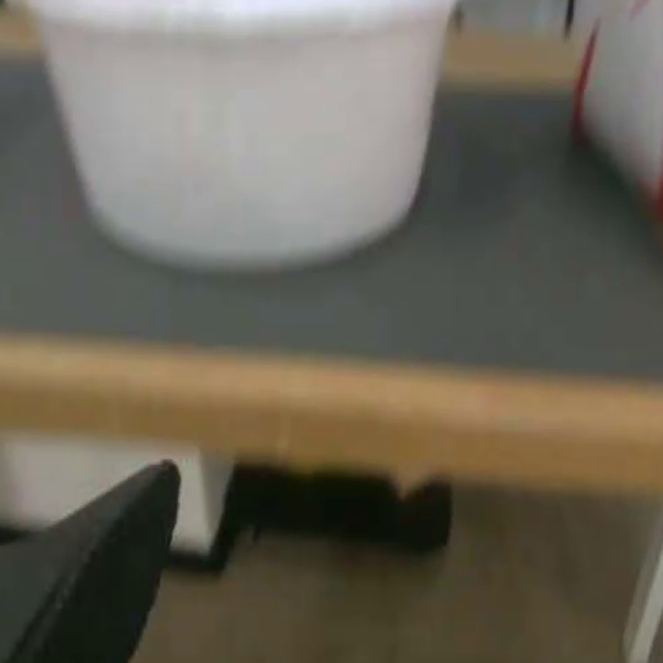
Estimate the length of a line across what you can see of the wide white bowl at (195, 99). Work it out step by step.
Real span ≈ 18.0 cm
Endpoints: (57, 97), (432, 103)
Apparent span = sqrt((432 - 57)^2 + (103 - 97)^2) = 375 px
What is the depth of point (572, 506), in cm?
145.2
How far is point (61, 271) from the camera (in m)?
0.313
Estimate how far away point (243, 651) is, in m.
1.146
